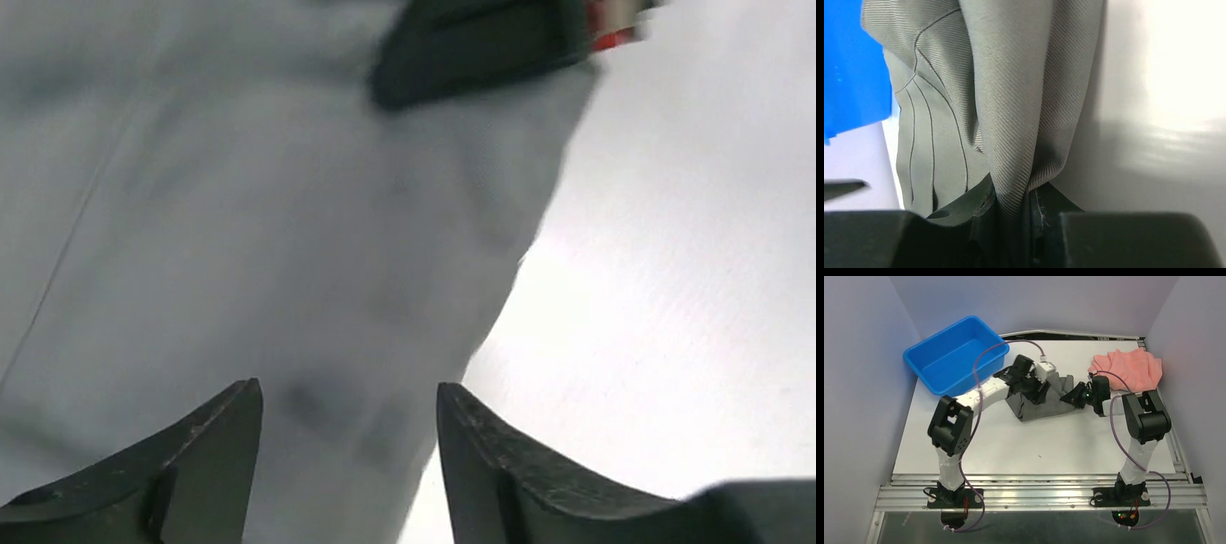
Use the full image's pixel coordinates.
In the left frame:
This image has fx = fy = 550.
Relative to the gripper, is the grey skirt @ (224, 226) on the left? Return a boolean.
True
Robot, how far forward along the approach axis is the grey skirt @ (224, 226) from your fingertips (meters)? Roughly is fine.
About 0.09 m.
